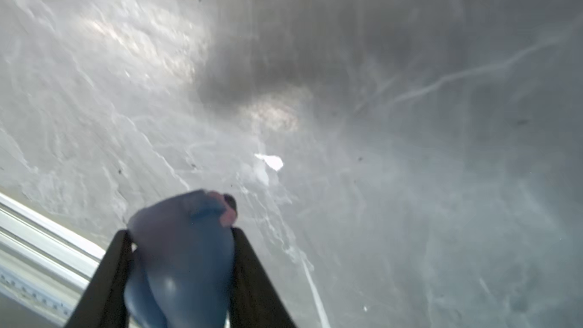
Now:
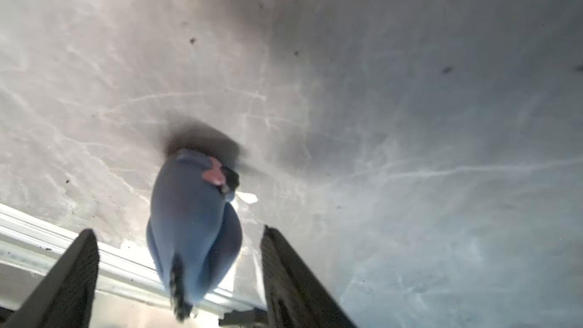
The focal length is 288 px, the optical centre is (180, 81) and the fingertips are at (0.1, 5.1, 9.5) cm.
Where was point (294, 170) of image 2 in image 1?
[303, 115]
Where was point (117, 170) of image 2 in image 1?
[159, 147]
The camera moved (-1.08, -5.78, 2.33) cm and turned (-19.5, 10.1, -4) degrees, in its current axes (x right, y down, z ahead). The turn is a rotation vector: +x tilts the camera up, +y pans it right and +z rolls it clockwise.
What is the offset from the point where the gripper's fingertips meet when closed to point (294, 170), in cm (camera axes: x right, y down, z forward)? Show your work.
Match in image 1: (303, 115)
Lens distortion: small
Corrected for the turn = (303, 115) rotated by (19.5, -10.1, 4) degrees = (248, 23)
Shift in y = 23 − 170 = -147 px
Pixels from centre = 23 − 81 = -58 px
Depth = (focal length × move down − pixels from centre × move ahead) ÷ shift = (288 × (-5.78) − (-58) × 2.33) ÷ (-147) = (-1664.64 − (-135.14)) ÷ (-147) = -1529.5 ÷ (-147) = 10.4 cm
Right of the camera ≈ 4.1 cm
Down from the camera ≈ 3.0 cm
From the fingertips = (right, down, depth) − fingertips = (4.1, 3.0, 10.4) − (0.1, 5.1, 9.5) = (4.0, -2.1, 0.9) cm
Between the fingers? no
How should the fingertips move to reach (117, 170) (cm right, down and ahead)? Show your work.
Match in image 1: (159, 147)
Lens distortion: small
Corrected for the turn = (159, 147) rotated by (19.5, -10.1, 4) degrees = (106, 45)
Shift in y = 45 − 170 = -125 px
Pixels from centre = 45 − 81 = -36 px
Depth = (focal length × move down − pixels from centre × move ahead) ÷ shift = (288 × (-5.78) − (-36) × 2.33) ÷ (-125) = (-1664.64 − (-83.88)) ÷ (-125) = -1580.76 ÷ (-125) = 12.6 cm
Right of the camera ≈ -2.7 cm
Down from the camera ≈ 3.6 cm
From the fingertips = (right, down, depth) − fingertips = (-2.7, 3.6, 12.6) − (0.1, 5.1, 9.5) = (-2.8, -1.5, 3.1) cm
Between the fingers? no
